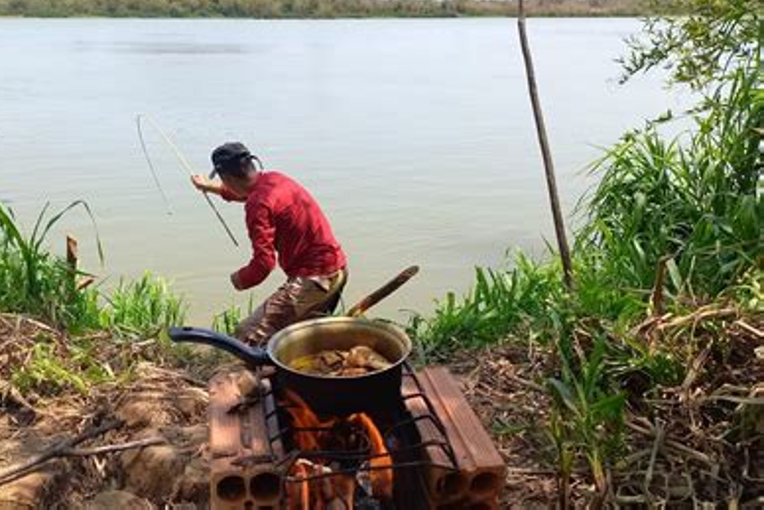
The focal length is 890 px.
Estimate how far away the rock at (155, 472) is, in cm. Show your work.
Edge pixels: (121, 461), (188, 461)
Actual size ≈ 20.3 cm
Size in pixels = 188 − 121 = 67 px
Distance from the camera = focal length × actual size ÷ size in pixels = 890 × 20.3 ÷ 67 = 269.7 cm
